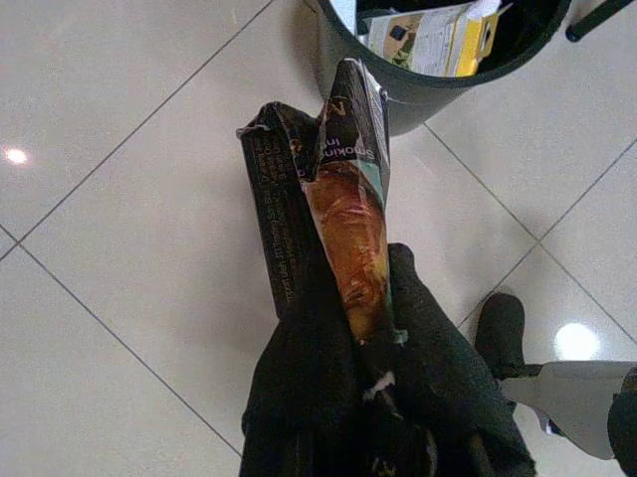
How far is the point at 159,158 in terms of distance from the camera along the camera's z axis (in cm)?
60.6

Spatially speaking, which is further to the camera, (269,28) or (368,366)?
(269,28)

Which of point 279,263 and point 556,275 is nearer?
point 279,263

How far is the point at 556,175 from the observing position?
2.111 feet

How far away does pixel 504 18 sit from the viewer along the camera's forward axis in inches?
17.55

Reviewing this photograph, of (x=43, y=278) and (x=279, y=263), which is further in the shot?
(x=43, y=278)

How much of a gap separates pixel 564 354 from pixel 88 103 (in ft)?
2.79

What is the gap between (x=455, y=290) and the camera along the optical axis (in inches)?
24.93

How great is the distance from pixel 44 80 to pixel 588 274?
2.960 ft

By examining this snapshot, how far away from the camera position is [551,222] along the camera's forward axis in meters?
0.64

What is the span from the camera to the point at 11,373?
0.59 metres

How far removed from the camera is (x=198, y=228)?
0.60 m

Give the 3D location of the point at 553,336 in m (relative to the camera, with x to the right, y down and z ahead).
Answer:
(0.381, 0.158, 0.653)

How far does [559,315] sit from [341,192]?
708mm

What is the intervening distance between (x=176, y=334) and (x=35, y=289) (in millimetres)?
220

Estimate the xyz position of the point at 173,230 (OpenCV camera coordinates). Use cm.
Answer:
(-22.2, -1.5, 60.4)

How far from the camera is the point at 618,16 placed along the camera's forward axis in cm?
64.6

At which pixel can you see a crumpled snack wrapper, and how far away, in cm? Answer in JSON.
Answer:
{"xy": [344, 189], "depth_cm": 7.4}
